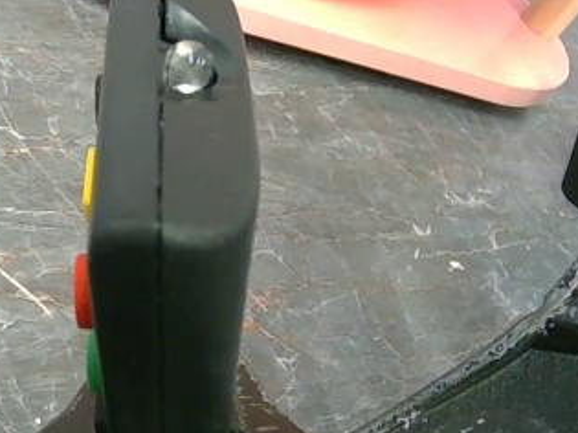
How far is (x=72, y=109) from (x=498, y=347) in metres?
0.227

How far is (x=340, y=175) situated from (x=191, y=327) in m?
0.308

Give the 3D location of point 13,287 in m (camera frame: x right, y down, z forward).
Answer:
(-0.097, 0.025, 0.242)

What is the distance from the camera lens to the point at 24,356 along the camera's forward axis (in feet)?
0.743

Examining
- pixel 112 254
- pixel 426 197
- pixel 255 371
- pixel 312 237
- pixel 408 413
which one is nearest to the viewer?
pixel 112 254

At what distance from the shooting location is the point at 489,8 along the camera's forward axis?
1.760ft

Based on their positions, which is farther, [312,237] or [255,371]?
[312,237]

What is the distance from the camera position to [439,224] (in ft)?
1.276

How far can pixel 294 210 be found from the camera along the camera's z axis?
0.341 m

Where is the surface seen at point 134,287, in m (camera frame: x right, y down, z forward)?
(-0.015, 0.007, 0.067)

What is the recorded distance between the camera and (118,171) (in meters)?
0.069

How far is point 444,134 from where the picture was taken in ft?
1.482

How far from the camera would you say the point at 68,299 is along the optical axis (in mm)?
250

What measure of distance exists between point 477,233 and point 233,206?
34.6cm

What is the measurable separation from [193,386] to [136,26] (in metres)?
0.042

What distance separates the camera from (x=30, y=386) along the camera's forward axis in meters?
0.221

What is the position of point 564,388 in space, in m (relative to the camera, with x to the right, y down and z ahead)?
(0.056, 0.035, 0.152)

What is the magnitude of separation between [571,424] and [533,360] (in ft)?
0.048

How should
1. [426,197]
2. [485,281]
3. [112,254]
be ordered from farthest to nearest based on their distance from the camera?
[426,197] → [485,281] → [112,254]

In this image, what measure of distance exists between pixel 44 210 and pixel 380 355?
0.150m

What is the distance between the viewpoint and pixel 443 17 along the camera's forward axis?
490 mm

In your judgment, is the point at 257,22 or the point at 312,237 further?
the point at 257,22
